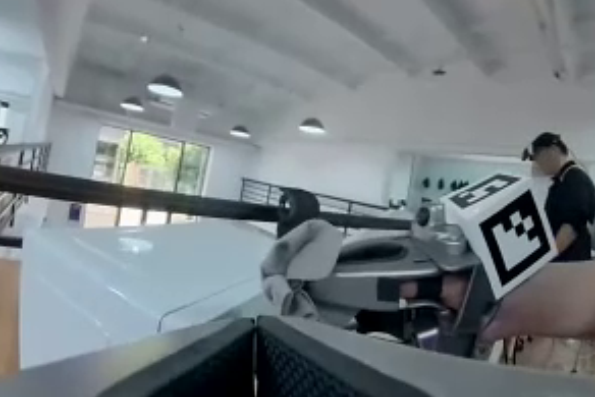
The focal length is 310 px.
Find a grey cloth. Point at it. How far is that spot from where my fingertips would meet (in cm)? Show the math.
Where the fingertips would meet: pixel (279, 303), depth ≈ 11.0 cm
Grey cloth: pixel (306, 255), depth ≈ 22.1 cm
Forward = object depth - fingertip depth = 22.1 - 11.0 = 11.1 cm
Right of the fingertips ≈ 2.8 cm
Down from the fingertips ≈ 1.6 cm
Distance = √(forward² + right² + down²) = √(11.1² + 2.8² + 1.6²) = 11.6 cm
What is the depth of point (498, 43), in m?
3.847
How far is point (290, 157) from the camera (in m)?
6.162
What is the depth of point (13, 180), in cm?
86.1
